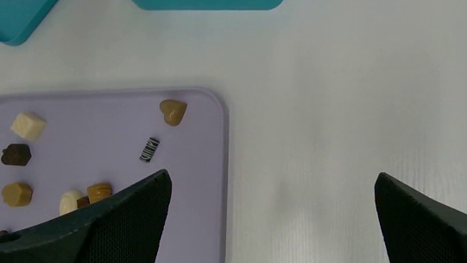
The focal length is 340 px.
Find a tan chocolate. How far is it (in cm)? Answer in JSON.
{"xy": [18, 193], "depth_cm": 36.6}
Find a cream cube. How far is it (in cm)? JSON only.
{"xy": [28, 125], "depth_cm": 37.7}
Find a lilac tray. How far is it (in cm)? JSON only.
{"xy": [97, 132], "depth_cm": 37.8}
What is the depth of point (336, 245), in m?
0.32
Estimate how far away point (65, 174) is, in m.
0.38
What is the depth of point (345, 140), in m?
0.33
